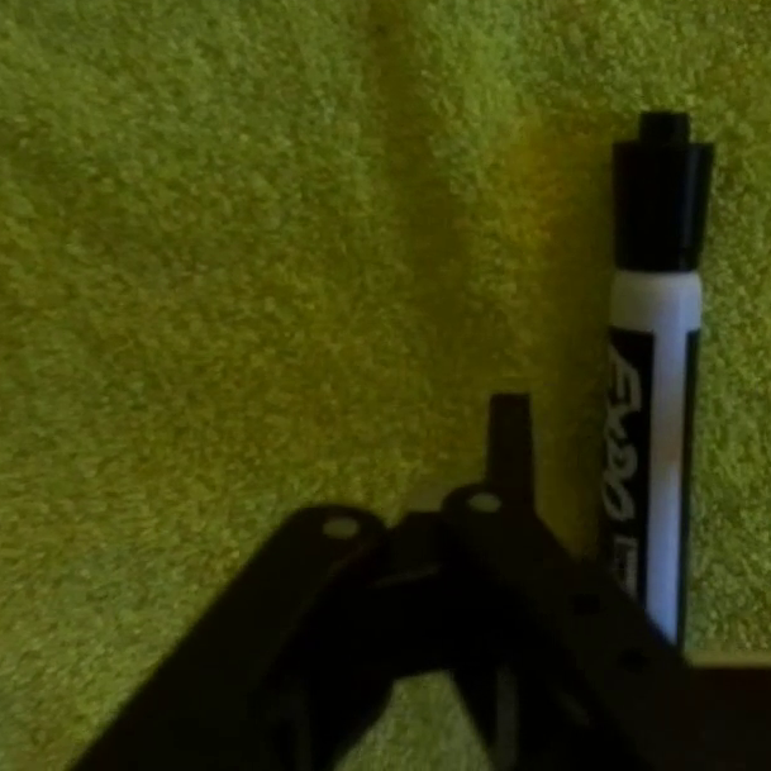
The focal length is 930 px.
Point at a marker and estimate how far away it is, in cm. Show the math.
Position in the image: (658, 304)
Edges: (609, 376), (695, 379)
Size in the image = sqrt((695 - 609)^2 + (379 - 376)^2) = 86 px
Actual size: about 1.6 cm
Distance = focal length * actual size / size in the image = 930 * 1.6 / 86 = 17.3 cm
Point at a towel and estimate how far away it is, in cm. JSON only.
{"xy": [136, 241], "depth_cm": 18.1}
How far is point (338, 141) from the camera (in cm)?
17.7
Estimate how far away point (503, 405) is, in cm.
15.8
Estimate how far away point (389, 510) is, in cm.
19.1
